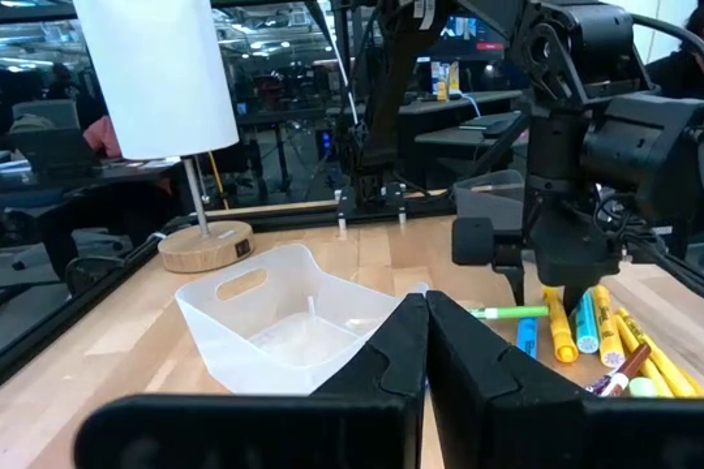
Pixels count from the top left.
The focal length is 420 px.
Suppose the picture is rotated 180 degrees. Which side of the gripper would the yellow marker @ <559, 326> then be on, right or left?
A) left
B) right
A
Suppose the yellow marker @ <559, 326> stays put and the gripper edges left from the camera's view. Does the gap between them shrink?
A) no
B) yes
A
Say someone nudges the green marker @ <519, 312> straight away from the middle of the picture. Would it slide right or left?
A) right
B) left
A
